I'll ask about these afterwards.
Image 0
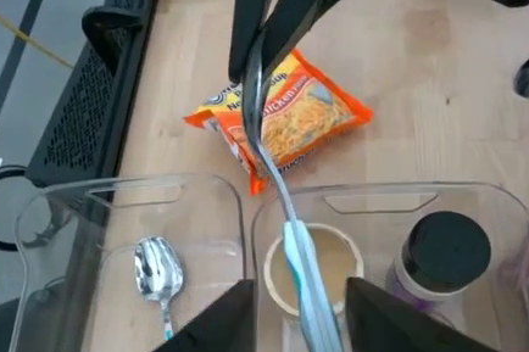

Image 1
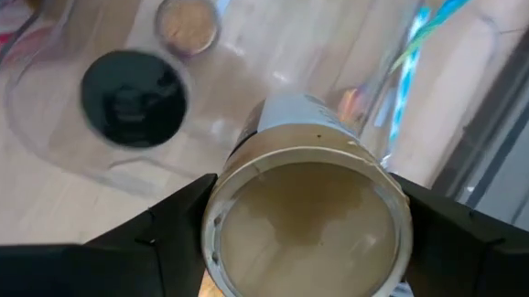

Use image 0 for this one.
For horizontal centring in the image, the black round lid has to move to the left.
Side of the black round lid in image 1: left.
